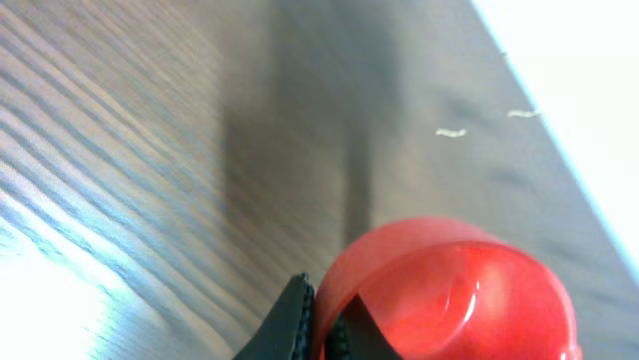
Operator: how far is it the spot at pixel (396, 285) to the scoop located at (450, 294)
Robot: 1.9 centimetres
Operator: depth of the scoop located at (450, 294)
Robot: 10.1 centimetres
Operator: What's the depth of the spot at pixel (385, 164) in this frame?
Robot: 24.8 centimetres
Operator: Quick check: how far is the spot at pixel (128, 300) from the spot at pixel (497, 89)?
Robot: 33.3 centimetres
